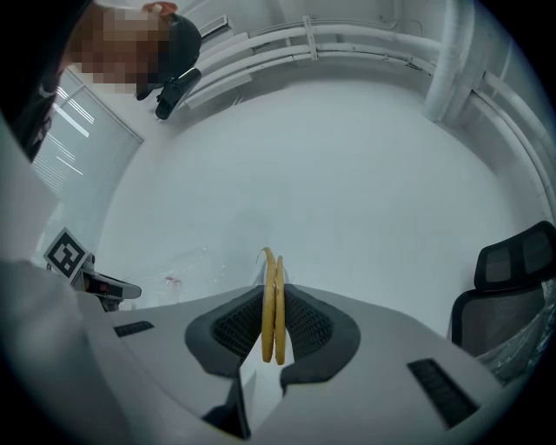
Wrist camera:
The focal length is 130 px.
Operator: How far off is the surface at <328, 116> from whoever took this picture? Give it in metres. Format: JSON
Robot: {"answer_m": 0.64}
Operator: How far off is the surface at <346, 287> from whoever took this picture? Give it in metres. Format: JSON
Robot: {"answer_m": 0.35}
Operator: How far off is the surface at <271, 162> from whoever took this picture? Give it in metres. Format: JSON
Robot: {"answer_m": 0.61}
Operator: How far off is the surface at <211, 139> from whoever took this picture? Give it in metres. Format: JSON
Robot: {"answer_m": 0.91}
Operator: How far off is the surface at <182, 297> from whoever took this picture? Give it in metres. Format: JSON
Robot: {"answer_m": 0.49}
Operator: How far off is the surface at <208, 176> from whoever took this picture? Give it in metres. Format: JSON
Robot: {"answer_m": 0.72}
